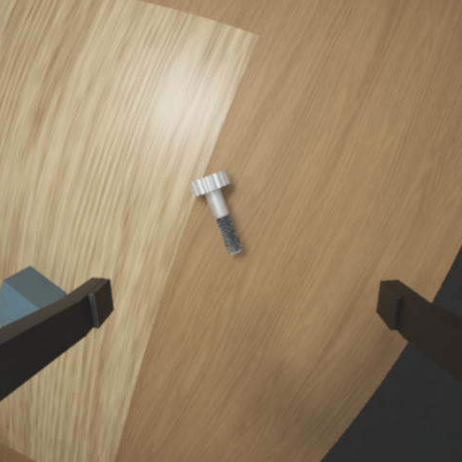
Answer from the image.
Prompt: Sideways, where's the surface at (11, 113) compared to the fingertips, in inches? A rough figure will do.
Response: Around 11 inches to the left.

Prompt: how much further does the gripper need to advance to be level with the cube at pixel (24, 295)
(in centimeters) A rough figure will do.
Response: About 18 centimeters along the axis.

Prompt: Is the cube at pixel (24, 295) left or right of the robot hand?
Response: Left.

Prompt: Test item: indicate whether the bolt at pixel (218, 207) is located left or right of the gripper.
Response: Left, judging by the image.

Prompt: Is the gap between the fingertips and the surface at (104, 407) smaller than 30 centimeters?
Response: no

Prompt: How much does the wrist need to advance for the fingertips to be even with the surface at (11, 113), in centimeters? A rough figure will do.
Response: 24 centimeters more.

